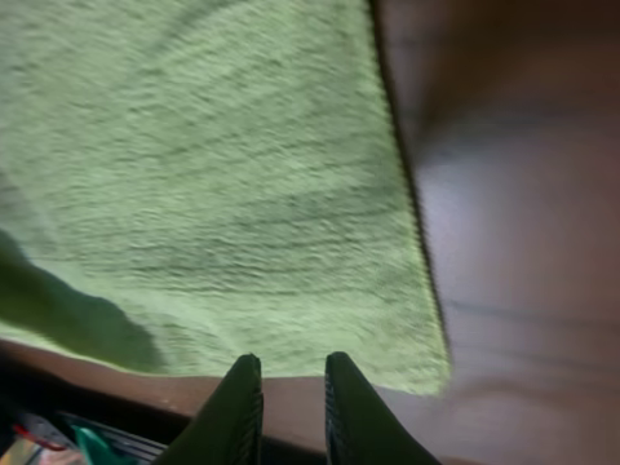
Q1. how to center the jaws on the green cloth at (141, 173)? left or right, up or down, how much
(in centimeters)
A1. left by 5.0, up by 3.0

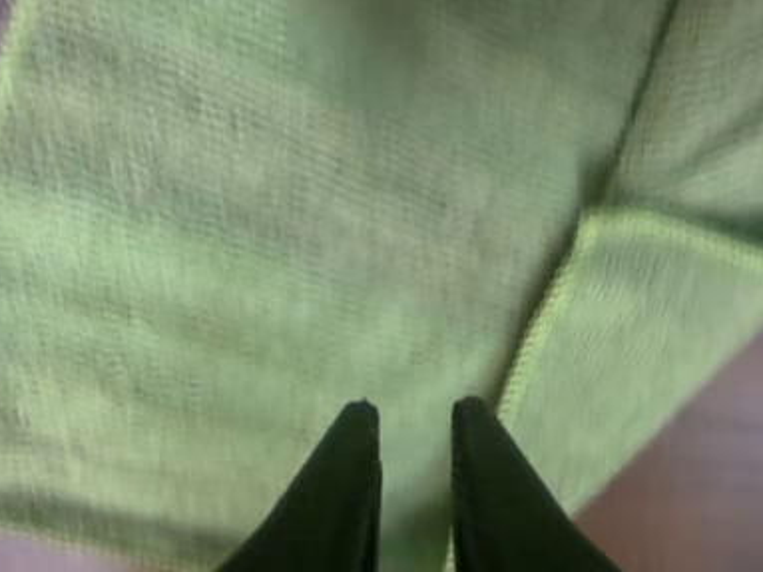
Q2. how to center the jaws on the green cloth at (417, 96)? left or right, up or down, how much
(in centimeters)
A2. right by 0.2, up by 3.0

